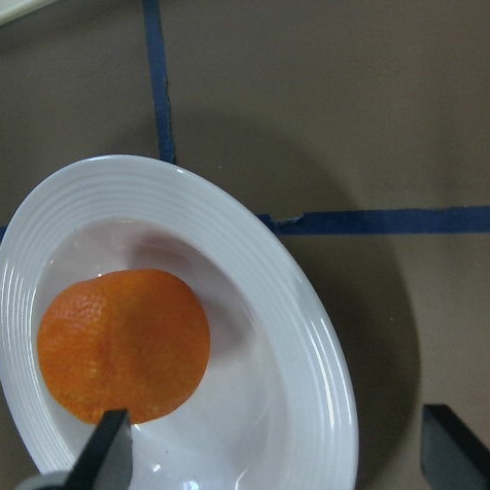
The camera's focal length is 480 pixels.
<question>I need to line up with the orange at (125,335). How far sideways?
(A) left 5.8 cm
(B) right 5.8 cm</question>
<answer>(A) left 5.8 cm</answer>
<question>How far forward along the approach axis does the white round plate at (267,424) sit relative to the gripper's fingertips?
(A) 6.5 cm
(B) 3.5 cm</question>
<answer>(A) 6.5 cm</answer>
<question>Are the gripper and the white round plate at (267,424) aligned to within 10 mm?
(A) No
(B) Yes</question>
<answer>(A) No</answer>
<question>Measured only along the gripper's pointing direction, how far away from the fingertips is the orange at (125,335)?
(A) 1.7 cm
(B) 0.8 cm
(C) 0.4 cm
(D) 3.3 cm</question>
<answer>(D) 3.3 cm</answer>
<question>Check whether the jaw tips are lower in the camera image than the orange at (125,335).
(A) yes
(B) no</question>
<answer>(A) yes</answer>
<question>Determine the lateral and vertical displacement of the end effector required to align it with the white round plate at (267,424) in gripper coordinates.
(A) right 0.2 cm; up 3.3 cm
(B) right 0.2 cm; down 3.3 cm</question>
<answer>(B) right 0.2 cm; down 3.3 cm</answer>
